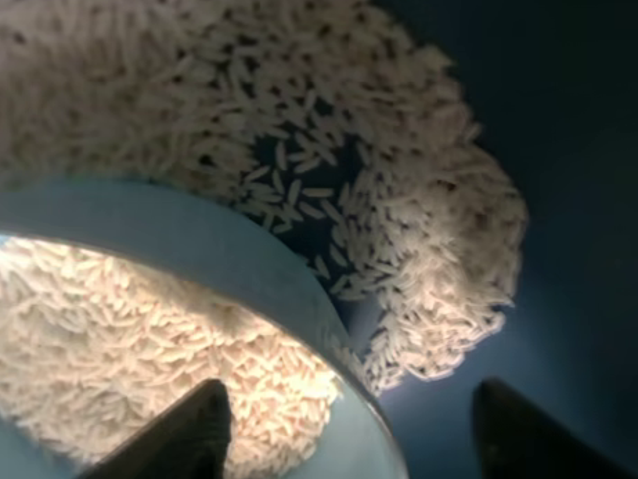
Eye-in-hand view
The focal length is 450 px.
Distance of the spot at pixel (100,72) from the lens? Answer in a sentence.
It's about 8.9 cm away.

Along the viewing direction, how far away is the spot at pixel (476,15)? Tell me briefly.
Close to 8.2 cm.

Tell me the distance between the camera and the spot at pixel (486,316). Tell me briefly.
Roughly 10.8 cm from the viewpoint.

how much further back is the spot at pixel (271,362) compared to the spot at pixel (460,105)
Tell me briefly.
by 3.0 cm

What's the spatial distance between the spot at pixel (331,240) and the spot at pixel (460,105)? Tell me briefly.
Approximately 4.1 cm.

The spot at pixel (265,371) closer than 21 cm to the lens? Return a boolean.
true

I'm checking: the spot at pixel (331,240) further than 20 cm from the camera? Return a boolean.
false

